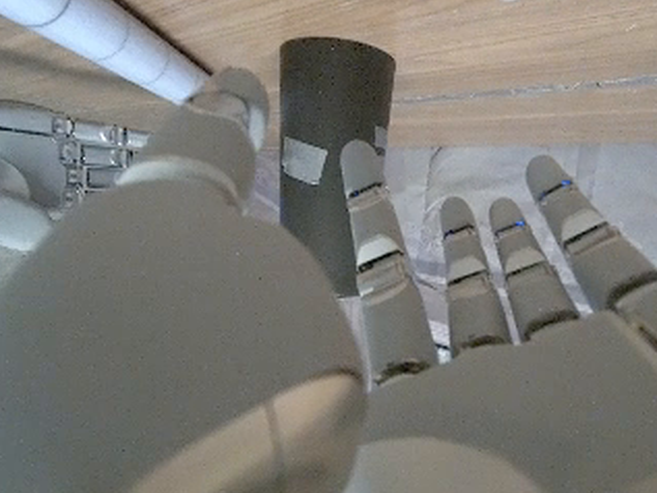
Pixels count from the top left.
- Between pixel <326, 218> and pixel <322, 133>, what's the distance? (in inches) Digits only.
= 2.2
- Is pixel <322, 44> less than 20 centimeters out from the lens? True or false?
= false
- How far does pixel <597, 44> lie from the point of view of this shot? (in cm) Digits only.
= 26.7
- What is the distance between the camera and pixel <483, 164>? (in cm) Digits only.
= 66.6
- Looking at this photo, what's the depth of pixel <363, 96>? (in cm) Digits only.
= 33.2
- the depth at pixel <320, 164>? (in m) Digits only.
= 0.328
